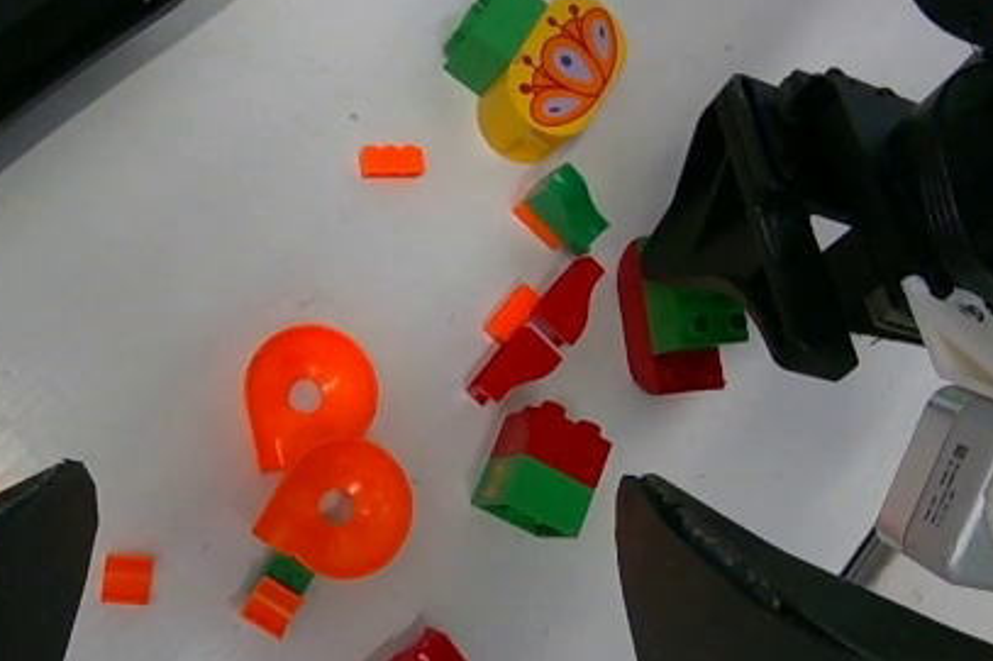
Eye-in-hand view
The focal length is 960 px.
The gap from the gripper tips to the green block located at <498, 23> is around 27 centimeters.
